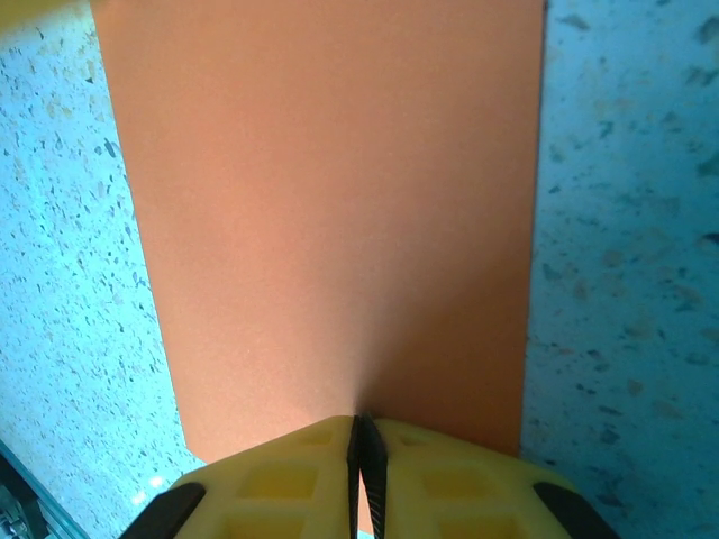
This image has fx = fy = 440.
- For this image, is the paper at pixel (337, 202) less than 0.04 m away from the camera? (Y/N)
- N
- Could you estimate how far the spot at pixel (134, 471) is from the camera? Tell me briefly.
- About 0.183 m from the camera.
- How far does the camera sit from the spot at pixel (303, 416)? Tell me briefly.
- Roughly 0.103 m.
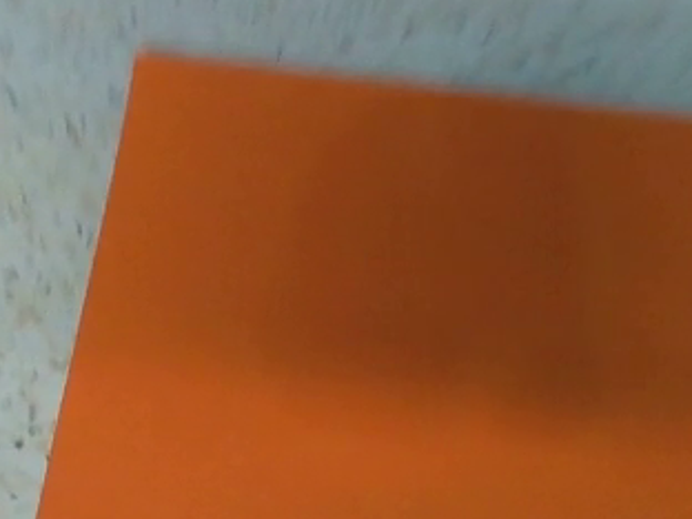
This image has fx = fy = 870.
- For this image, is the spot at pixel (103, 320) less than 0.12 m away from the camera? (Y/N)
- N
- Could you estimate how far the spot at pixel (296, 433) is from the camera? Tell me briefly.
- About 0.190 m from the camera.
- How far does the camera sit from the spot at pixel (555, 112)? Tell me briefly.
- Roughly 0.205 m.
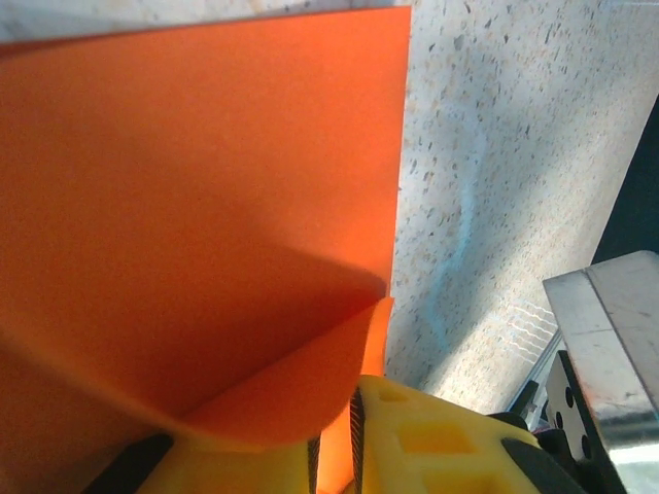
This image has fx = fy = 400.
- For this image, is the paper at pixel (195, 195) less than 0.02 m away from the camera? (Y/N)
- N
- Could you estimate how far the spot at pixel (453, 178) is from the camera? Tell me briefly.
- About 0.116 m from the camera.
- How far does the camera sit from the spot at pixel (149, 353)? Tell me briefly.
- Roughly 0.060 m.
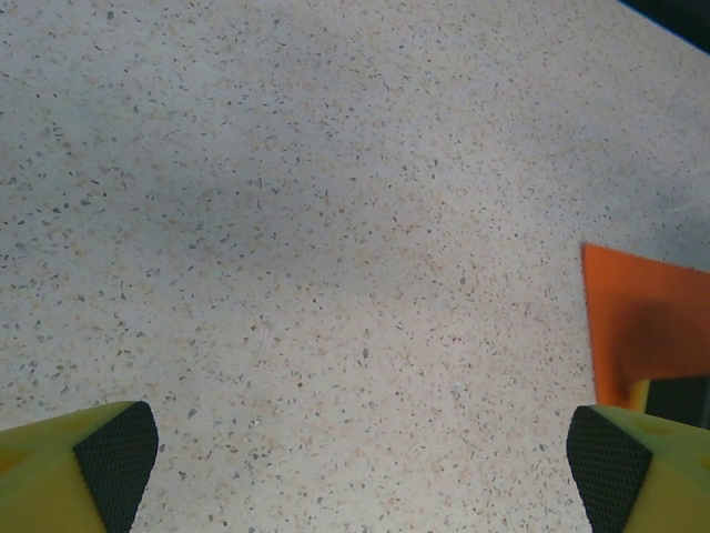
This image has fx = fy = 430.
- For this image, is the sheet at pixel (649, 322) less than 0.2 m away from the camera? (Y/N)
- N
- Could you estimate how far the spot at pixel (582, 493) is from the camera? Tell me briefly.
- About 0.087 m from the camera.
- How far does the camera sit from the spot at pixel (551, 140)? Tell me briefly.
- Roughly 0.354 m.
